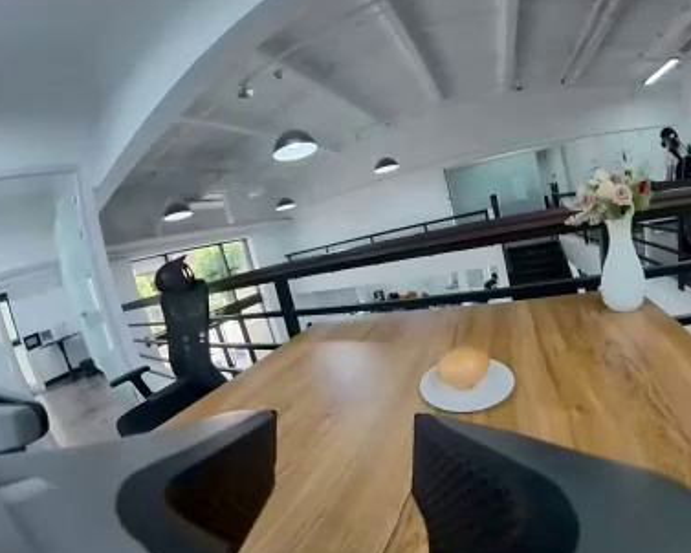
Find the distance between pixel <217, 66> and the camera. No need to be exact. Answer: 125 cm.
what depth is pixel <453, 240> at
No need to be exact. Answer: 85 cm.
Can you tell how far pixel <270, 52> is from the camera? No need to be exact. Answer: 285 cm.
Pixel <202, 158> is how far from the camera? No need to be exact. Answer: 516 cm.
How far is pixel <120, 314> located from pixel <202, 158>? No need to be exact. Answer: 415 cm.
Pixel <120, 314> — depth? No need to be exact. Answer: 224 cm.
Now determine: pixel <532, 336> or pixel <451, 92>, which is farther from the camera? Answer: Pixel <451, 92>.
